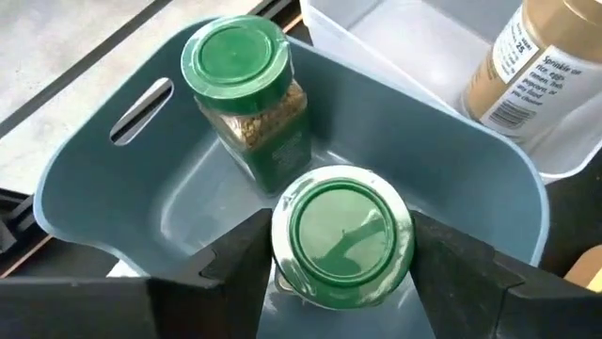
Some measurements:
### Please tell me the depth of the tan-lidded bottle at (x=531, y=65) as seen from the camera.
About 149mm

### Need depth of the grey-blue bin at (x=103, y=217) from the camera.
About 166mm

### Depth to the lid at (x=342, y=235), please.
About 93mm

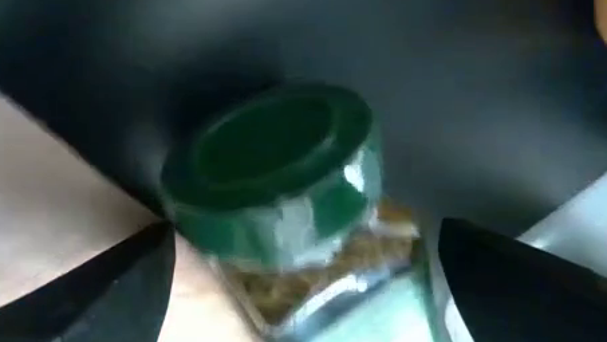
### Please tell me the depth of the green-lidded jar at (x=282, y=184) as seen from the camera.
About 79mm

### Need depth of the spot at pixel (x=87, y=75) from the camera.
About 91mm

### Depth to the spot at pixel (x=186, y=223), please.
About 84mm

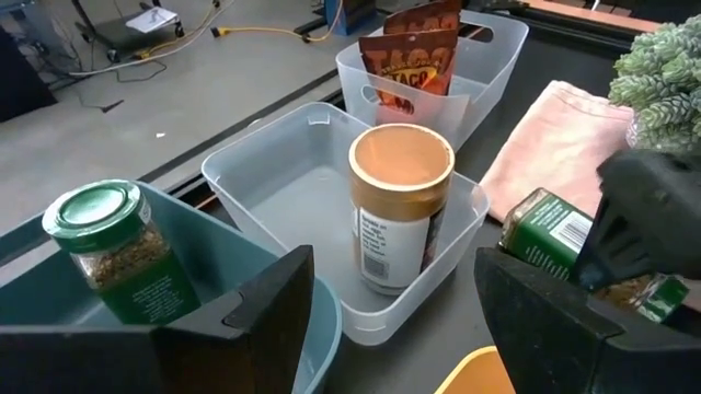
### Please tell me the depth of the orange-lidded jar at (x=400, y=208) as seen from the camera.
About 187mm

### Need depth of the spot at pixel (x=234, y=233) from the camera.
About 205mm

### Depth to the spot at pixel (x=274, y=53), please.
About 2462mm

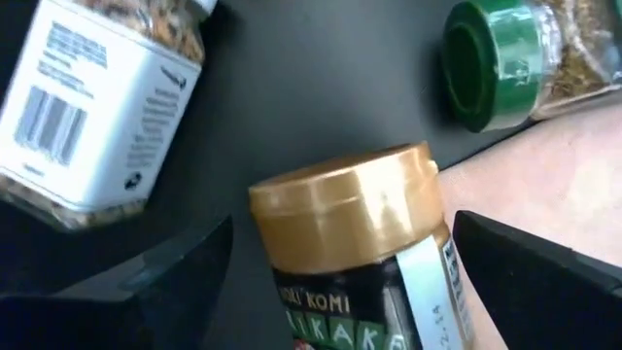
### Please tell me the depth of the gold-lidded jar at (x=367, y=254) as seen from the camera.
About 79mm

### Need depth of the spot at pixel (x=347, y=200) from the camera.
About 78mm

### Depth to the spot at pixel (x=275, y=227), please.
About 87mm

